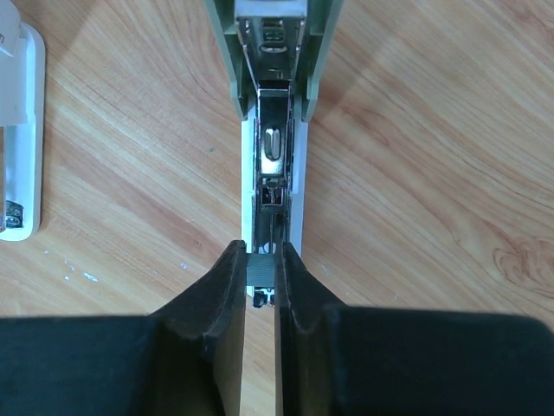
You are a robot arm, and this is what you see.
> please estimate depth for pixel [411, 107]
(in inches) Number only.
6.8
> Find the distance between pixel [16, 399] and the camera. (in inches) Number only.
1.1
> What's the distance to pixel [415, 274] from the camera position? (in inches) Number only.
7.8
